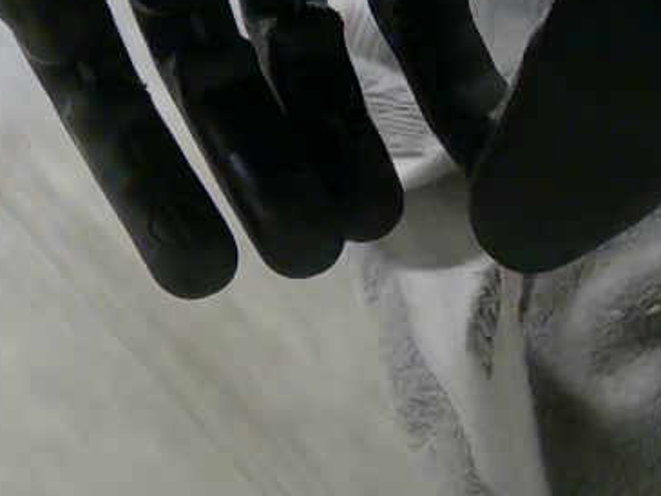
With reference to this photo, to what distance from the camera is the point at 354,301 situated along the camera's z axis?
66.8 cm

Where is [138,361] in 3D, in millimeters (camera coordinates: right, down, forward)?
(-162, 97, 611)

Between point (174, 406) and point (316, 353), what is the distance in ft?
0.43

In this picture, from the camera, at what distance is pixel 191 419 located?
23.55 inches

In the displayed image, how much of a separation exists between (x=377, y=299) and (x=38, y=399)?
0.30 m

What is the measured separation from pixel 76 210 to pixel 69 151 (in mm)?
62

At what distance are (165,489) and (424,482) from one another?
219 mm

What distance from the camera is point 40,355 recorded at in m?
0.60

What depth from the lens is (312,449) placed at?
60.5 cm

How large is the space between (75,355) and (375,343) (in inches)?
10.22

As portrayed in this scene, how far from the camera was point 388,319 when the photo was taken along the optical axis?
0.67 meters

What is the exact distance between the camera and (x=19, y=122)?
681 millimetres

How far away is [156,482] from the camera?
22.57 inches

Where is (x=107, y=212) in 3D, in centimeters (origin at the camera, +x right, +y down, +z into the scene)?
(-20.0, -3.1, 66.0)

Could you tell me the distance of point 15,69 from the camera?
2.302ft

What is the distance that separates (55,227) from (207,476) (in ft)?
0.84

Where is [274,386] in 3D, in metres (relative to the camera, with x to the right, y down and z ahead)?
(-0.048, 0.122, 0.622)

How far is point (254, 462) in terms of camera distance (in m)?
0.59
